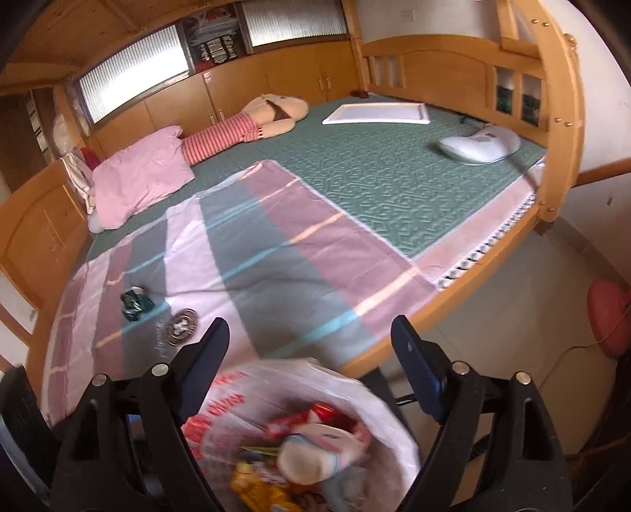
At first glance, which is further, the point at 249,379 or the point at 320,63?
the point at 320,63

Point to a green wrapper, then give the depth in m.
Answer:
(135, 302), 0.396 m

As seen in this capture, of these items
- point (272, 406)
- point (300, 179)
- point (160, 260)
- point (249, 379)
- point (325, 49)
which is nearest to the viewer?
point (249, 379)

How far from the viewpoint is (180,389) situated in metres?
0.07

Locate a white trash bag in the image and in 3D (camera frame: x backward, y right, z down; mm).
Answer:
[236,397], at (-256, -95, 178)

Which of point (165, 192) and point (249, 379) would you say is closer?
point (249, 379)

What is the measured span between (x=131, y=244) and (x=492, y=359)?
124.5cm

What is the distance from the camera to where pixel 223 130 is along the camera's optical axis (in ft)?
3.34

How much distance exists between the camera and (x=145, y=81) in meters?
0.91

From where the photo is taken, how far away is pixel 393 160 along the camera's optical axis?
2.121ft

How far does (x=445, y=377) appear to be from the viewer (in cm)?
6.8

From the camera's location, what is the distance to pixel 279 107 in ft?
3.43

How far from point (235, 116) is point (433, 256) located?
3.804 feet

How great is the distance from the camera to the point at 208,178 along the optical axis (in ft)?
2.80

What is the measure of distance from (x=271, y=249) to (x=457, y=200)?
0.42 meters

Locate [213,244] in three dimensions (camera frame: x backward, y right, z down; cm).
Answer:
(-52.6, -22.6, -2.5)

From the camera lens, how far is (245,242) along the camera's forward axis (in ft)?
1.66

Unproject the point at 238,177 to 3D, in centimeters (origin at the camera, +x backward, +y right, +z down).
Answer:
(-75.3, -24.5, -25.8)

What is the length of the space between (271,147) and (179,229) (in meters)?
0.53
